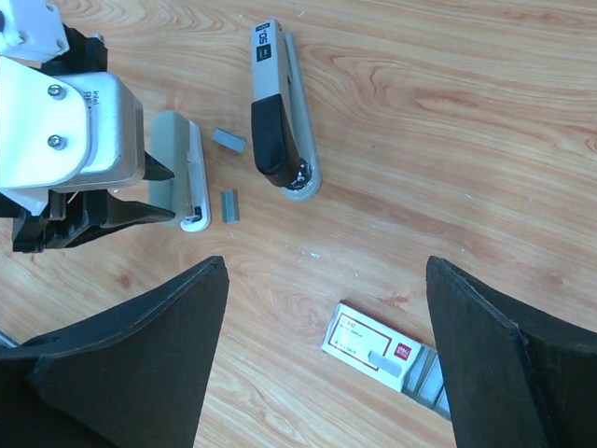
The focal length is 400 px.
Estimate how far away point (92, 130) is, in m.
0.153
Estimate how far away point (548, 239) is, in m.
0.277
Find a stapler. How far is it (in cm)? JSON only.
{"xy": [282, 130], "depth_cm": 28.9}
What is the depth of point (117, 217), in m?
0.237
